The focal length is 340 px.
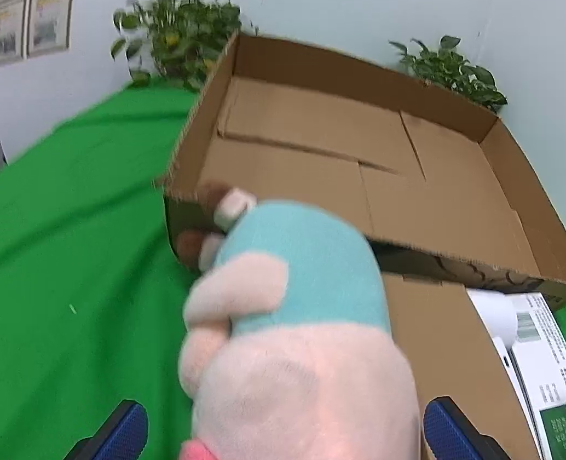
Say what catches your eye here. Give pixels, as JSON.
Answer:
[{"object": "plush pig", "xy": [301, 377]}]

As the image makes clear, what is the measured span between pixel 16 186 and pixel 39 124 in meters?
1.215

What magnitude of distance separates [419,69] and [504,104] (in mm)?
336

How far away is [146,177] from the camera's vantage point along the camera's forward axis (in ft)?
1.522

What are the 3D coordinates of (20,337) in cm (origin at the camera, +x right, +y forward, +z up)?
(-22.4, 21.0, -7.6)

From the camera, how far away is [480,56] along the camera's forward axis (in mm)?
1077

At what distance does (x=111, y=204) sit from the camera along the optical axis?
0.392 m

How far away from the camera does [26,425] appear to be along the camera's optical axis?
15.6 cm

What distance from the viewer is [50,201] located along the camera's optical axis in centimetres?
37.8

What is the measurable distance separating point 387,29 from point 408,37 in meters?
0.089

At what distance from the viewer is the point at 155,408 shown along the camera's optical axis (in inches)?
7.91

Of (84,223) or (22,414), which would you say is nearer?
(22,414)

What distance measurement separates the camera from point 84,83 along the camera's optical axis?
1179mm

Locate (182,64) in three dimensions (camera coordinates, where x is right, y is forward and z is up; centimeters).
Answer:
(-30.7, 93.4, 53.3)

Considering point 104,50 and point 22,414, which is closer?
point 22,414

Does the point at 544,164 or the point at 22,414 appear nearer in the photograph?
the point at 22,414

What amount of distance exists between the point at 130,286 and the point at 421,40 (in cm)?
136.7

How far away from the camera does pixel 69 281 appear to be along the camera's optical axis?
0.272 metres
